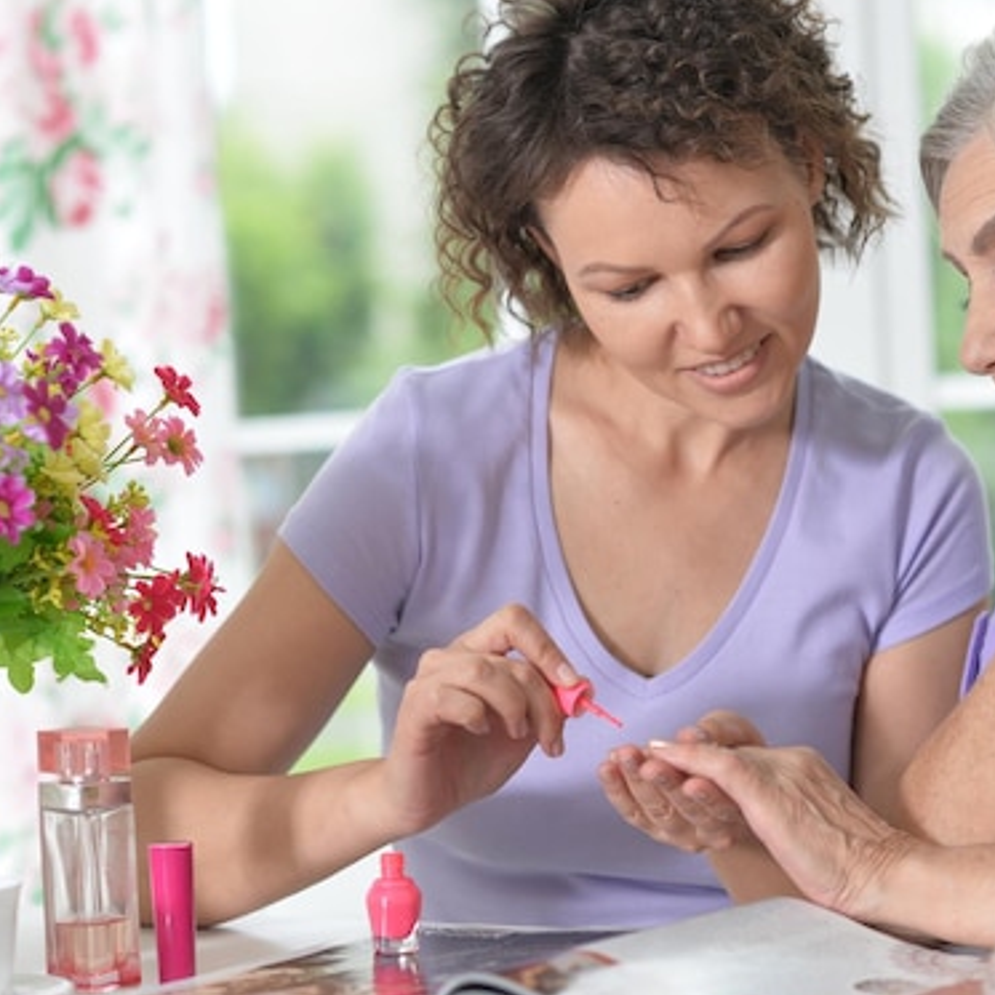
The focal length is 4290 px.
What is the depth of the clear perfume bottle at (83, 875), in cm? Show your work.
Edges: (80, 727), (96, 992)
True size ≈ 13.1 cm
Size in pixels = √((96 - 80)² + (992 - 727)²) = 265 px
Distance from the camera = focal length · true size / size in pixels = 4290 · 13.1 / 265 = 212.1 cm
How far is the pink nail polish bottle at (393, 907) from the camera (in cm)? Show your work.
Edges: (393, 848), (393, 954)
True size ≈ 5.2 cm
Size in pixels = 954 - 848 = 106 px
Distance from the camera = focal length · true size / size in pixels = 4290 · 5.2 / 106 = 210.5 cm
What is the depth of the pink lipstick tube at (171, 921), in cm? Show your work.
Edges: (169, 841), (180, 981)
True size ≈ 7.0 cm
Size in pixels = √((180 - 169)² + (981 - 841)²) = 140 px
Distance from the camera = focal length · true size / size in pixels = 4290 · 7.0 / 140 = 214.5 cm
